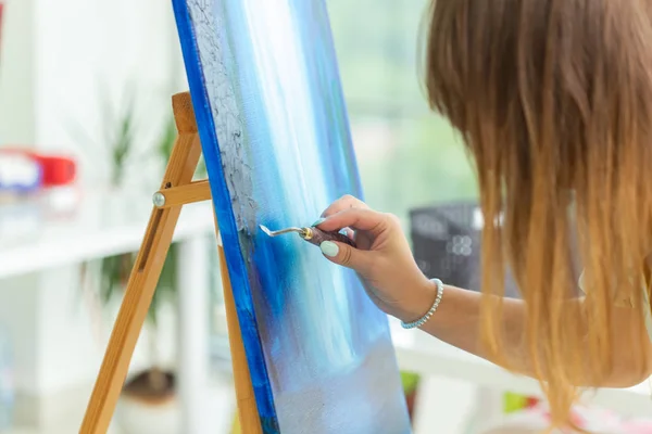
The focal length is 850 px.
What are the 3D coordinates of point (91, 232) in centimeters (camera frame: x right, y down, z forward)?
(-45, 3, 165)

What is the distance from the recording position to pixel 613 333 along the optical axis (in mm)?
963

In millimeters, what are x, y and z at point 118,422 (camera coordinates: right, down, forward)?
(-612, 609, 2521)

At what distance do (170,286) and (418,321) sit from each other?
1.65 meters

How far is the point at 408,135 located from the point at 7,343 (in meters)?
1.56

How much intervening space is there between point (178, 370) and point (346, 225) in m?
1.39

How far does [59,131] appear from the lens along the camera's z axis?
2494mm

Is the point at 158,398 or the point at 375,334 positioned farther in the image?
the point at 158,398

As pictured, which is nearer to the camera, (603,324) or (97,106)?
(603,324)

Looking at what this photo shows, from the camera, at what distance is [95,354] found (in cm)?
270

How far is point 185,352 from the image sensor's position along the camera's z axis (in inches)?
84.9

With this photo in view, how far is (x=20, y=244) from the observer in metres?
1.48

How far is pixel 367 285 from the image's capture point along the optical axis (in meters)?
0.98

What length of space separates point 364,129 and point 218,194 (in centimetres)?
242

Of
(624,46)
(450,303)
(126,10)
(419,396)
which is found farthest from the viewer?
(126,10)

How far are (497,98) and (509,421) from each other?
0.70m

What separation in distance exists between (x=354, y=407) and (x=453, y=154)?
212cm

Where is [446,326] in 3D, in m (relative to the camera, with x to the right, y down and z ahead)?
(0.15, 0.14, 1.06)

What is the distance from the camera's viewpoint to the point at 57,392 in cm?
254

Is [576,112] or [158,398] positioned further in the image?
[158,398]

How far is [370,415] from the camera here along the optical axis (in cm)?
107

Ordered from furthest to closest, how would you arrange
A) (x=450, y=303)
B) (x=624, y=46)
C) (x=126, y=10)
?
(x=126, y=10)
(x=450, y=303)
(x=624, y=46)

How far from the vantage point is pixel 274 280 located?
878 millimetres
